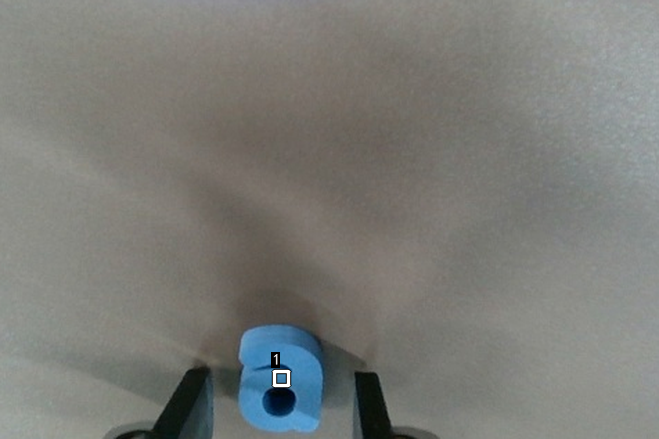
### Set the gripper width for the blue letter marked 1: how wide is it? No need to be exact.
approx. 2 centimeters

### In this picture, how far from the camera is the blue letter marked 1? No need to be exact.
approx. 15 centimeters

